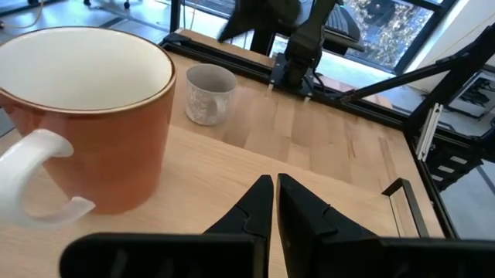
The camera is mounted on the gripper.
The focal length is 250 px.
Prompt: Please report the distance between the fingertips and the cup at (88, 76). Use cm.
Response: It's 16.0 cm.

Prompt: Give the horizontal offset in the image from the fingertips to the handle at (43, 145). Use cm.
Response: It comes to 10.9 cm to the left.

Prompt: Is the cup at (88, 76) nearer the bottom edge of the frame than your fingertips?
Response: No.

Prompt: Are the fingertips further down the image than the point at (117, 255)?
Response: No.

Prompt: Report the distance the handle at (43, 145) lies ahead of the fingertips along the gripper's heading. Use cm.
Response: 1.5 cm forward.

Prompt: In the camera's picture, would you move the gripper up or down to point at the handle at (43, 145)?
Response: Up, in its own frame.

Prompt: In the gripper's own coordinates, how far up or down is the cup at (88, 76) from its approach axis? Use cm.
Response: Move 3.8 cm up.

